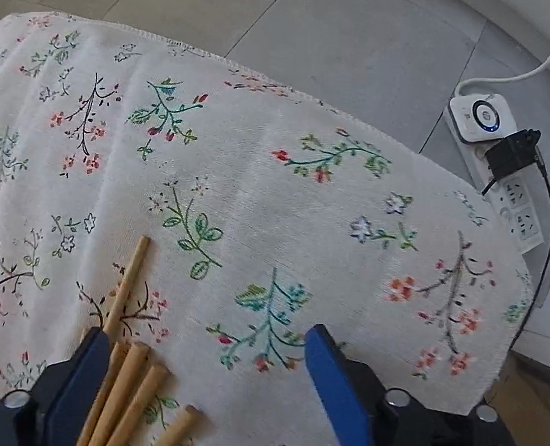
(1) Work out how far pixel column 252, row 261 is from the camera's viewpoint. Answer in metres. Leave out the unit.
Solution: 0.139
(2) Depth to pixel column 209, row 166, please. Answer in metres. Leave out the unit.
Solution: 0.145
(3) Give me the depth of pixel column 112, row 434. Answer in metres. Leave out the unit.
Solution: 0.133
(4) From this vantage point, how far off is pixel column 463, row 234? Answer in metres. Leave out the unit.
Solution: 0.131
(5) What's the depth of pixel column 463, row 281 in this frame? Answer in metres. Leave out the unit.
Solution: 0.127
